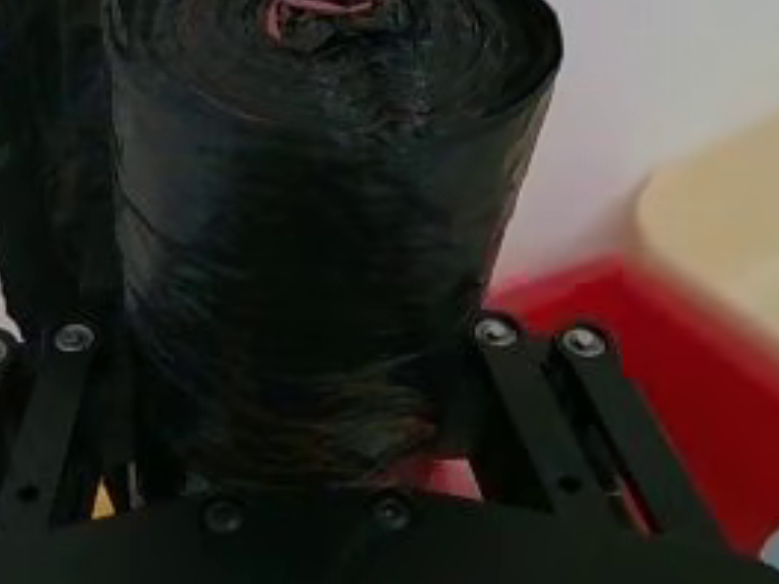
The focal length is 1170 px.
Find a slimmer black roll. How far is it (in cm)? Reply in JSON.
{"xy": [334, 84], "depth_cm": 12.4}
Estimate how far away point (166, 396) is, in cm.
14.9
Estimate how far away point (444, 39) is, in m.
0.131
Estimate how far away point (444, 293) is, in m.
0.138
